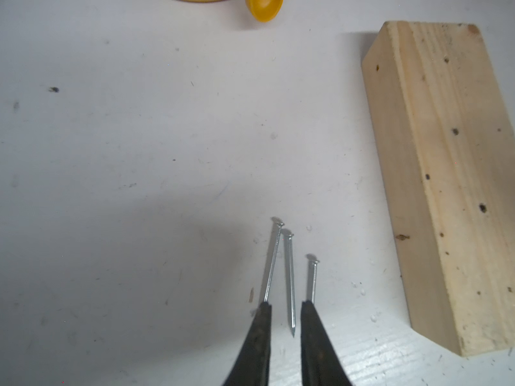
### How far must the end effector move forward until its tips are level with the wooden block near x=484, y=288 (millimeters)? Answer in a sentence.
For the fingertips to be even with the wooden block, the arm must advance 22 millimetres.

